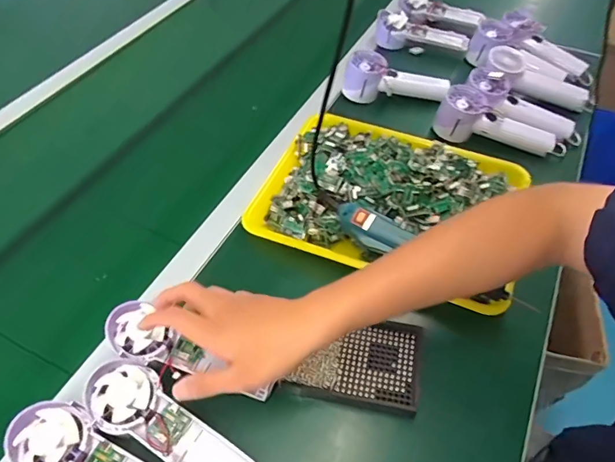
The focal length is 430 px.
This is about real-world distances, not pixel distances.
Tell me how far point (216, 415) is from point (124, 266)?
0.766 feet

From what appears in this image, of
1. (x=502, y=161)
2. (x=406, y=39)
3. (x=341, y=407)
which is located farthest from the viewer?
(x=406, y=39)

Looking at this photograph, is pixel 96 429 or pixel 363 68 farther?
pixel 363 68

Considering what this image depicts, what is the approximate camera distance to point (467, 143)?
65.7 cm

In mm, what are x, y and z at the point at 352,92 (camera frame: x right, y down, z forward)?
(74, -225, 704)

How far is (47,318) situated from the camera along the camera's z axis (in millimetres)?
498

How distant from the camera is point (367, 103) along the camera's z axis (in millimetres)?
713

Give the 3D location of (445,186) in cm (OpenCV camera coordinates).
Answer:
(17.3, -5.6, 53.5)

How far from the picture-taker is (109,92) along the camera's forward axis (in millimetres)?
868

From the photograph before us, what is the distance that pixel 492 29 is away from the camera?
736mm

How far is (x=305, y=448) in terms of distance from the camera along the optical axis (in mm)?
409

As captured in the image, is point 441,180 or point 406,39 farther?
point 406,39

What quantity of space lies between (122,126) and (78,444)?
0.668 metres

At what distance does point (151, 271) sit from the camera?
0.558m

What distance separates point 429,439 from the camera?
0.419m

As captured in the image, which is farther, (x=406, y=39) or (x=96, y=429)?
(x=406, y=39)

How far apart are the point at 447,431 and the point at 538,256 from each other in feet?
0.643

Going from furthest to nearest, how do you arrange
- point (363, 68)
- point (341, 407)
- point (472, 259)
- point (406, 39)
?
point (406, 39), point (363, 68), point (341, 407), point (472, 259)

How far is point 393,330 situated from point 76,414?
0.314 metres

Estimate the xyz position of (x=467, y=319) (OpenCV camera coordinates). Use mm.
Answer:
(175, 96, 466)

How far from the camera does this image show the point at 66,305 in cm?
51.0

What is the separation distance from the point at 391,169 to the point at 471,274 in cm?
21.2

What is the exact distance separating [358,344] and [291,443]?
118 mm
